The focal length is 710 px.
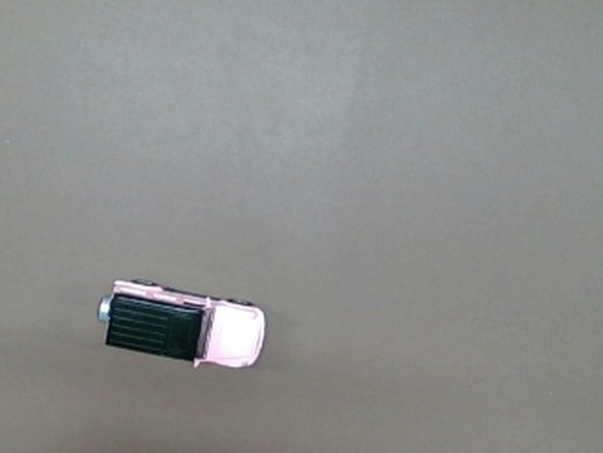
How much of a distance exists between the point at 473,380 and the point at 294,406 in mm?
151

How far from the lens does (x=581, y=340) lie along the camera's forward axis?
61.1cm

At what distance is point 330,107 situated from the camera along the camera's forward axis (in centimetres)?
58.3

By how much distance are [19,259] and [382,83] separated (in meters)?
0.324

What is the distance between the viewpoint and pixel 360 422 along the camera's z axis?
0.598 m

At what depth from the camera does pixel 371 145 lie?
1.926ft

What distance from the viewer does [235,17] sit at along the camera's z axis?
57.2 cm

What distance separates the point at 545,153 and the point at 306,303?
221 millimetres

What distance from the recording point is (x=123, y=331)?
535mm

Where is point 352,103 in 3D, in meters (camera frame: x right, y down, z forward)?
(0.038, -0.095, 0.584)

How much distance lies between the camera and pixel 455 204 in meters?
0.596

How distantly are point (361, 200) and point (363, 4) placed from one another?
0.149 m

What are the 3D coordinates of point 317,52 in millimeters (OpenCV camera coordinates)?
(11, -134, 579)

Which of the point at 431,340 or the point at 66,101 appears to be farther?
the point at 431,340

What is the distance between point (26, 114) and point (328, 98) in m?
0.241

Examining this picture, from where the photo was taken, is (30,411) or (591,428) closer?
(30,411)

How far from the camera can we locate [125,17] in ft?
1.850

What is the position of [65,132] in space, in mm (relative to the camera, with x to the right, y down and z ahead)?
(-190, -75, 563)

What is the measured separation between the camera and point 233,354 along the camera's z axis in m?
0.558

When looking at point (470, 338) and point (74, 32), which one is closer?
point (74, 32)

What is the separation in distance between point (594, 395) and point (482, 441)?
3.89 inches
